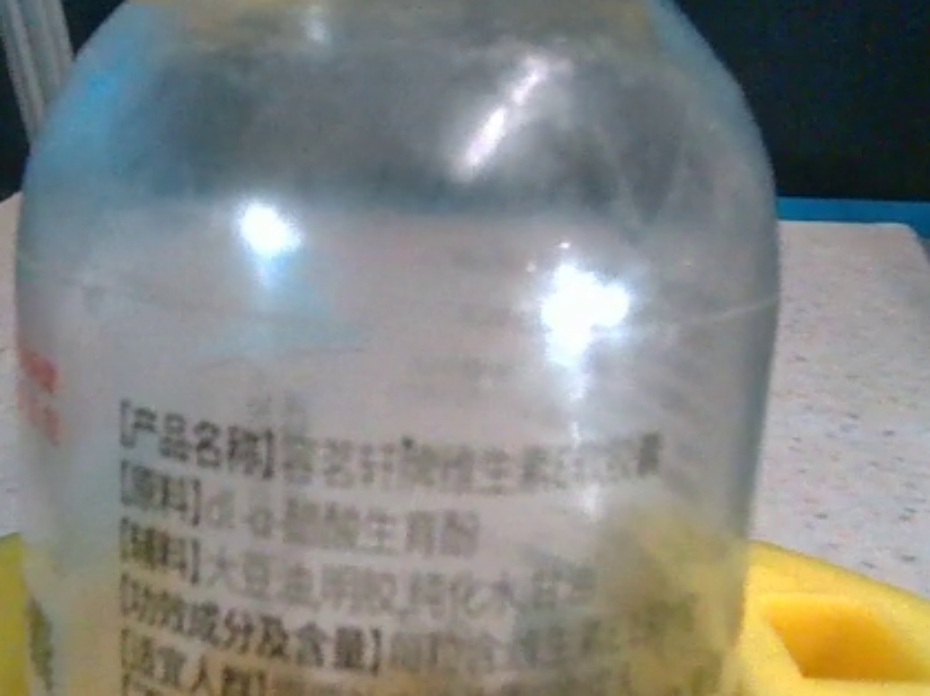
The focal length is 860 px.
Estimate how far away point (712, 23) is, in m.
0.59
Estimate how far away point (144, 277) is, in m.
0.05
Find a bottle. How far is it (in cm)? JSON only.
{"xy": [396, 250], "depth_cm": 4.8}
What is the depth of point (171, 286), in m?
0.05
